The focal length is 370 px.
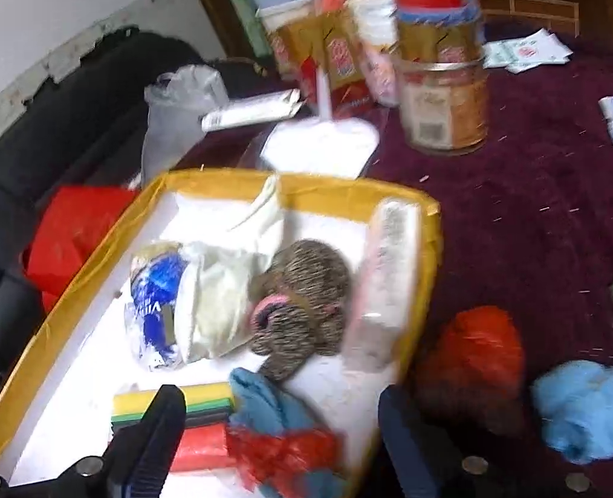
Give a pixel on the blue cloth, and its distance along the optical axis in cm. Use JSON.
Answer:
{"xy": [593, 410], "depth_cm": 11.2}

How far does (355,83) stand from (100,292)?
0.997 feet

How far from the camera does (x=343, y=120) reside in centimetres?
37.0

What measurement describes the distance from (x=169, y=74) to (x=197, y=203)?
911mm

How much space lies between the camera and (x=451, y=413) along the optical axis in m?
0.14

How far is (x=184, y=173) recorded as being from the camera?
0.949ft

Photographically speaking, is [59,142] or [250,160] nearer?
[250,160]

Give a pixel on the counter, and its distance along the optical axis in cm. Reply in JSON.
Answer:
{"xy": [557, 225], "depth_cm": 21.7}

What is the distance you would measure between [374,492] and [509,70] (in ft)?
1.53

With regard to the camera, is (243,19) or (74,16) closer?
(74,16)

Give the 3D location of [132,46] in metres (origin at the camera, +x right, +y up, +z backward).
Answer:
(-0.597, 0.745, -1.085)

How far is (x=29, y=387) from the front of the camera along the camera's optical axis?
203 mm

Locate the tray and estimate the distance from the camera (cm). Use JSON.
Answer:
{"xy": [430, 243], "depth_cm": 18.7}

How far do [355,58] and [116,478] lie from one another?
37.5 centimetres

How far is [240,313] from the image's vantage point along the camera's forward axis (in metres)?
0.19

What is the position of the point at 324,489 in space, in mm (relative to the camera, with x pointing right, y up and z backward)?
(9, -95, -126)

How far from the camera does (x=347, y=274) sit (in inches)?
7.42

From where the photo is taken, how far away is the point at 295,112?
1.270ft

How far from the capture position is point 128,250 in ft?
0.91

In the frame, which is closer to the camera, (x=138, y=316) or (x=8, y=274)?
(x=138, y=316)
